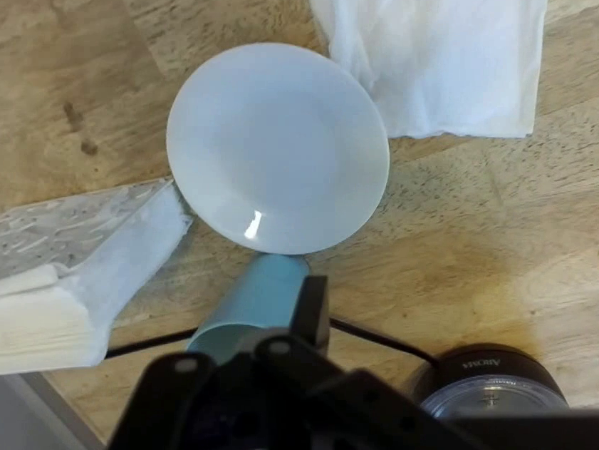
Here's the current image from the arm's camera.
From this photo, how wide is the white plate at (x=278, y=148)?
0.167 metres
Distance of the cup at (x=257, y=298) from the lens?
0.359 metres
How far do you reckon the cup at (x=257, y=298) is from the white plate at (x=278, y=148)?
0.118 metres
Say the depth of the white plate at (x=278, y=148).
0.402 metres
